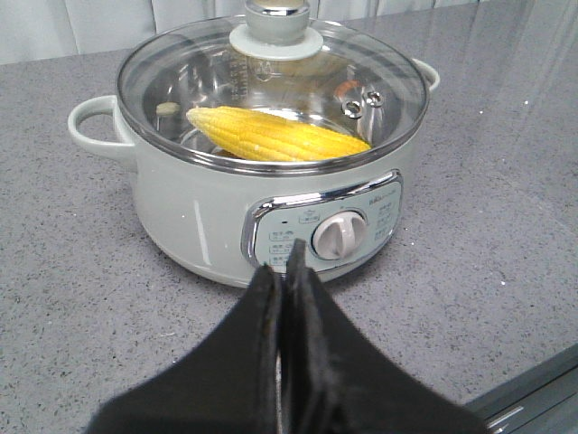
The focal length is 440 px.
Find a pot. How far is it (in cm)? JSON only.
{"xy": [226, 214], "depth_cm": 28.5}
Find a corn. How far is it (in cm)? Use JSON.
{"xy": [251, 135], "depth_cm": 37.7}
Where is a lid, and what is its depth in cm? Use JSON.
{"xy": [346, 94], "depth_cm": 42.0}
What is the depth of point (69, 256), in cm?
37.9
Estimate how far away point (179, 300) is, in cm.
35.1
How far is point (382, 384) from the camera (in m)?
0.065
